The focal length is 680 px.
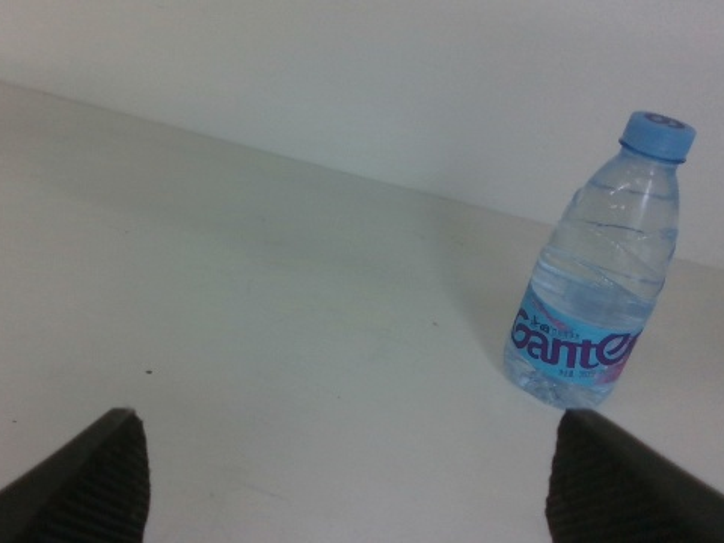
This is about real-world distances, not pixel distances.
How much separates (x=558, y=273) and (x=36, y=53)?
0.572 meters

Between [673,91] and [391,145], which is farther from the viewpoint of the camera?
[391,145]

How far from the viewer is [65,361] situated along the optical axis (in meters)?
0.357

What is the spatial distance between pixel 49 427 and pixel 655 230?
0.311m

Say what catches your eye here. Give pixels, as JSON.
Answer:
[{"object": "water bottle", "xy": [598, 272]}]

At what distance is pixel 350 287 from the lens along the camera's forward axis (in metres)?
0.477

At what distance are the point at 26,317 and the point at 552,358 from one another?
0.975 ft

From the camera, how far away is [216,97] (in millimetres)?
651

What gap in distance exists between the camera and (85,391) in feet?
1.123

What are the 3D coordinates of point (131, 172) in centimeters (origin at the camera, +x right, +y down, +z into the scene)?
(-19.4, -8.4, 56.6)

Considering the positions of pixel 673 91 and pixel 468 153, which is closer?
pixel 673 91

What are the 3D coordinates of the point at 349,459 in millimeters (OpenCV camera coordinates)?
(-6, 93, 339)

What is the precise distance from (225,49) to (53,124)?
174mm

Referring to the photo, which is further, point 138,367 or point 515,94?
point 515,94

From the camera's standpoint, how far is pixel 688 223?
0.608 m

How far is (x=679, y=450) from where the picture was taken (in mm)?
398

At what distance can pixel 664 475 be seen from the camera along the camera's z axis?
0.093 metres

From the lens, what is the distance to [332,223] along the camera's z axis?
55.6 centimetres
